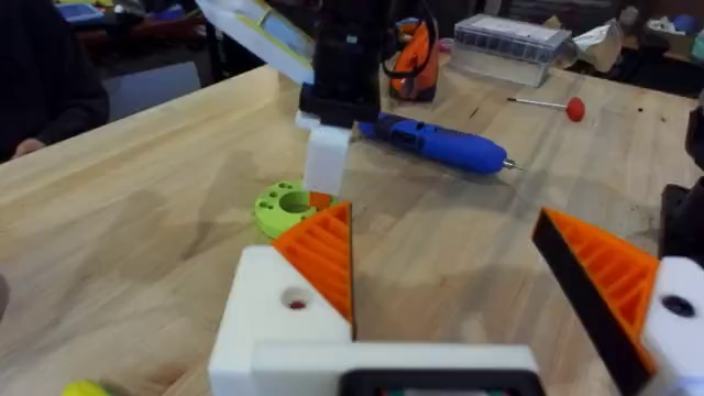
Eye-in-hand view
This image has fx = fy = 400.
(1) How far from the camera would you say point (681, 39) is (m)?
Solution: Around 1.439 m.
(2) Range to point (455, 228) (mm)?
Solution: Around 437 mm.
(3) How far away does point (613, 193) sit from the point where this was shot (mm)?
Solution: Around 503 mm.
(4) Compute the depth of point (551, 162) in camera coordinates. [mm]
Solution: Around 556 mm.
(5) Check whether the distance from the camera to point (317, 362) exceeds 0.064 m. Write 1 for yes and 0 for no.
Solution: 1
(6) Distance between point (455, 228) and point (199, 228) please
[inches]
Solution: Around 10.8 in.
